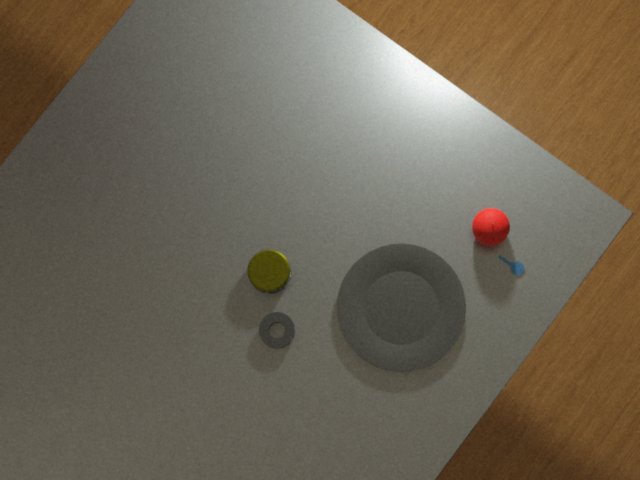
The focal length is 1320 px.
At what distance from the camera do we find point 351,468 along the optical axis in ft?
8.373

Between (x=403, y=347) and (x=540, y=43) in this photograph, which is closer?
(x=403, y=347)

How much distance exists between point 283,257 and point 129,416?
436mm

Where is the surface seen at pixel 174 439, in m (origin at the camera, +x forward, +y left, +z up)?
(2.579, 0.285, -0.391)

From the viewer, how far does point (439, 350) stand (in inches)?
101.10

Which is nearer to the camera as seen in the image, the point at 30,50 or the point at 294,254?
the point at 294,254

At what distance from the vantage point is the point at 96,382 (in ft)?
8.549

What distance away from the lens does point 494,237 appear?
2.554 meters

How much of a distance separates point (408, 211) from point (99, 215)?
62.4cm

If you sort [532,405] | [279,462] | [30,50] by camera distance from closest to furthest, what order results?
[279,462]
[532,405]
[30,50]

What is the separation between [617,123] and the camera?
3.449 meters

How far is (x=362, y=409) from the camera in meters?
2.570

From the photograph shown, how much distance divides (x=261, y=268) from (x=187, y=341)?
208mm

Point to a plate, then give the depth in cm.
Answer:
(401, 307), 259.6 cm

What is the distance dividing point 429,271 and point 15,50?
5.036ft

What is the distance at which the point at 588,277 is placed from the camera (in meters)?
3.386

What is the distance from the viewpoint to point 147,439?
2.582m

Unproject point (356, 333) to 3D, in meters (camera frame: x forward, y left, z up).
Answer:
(2.584, -0.072, -0.184)
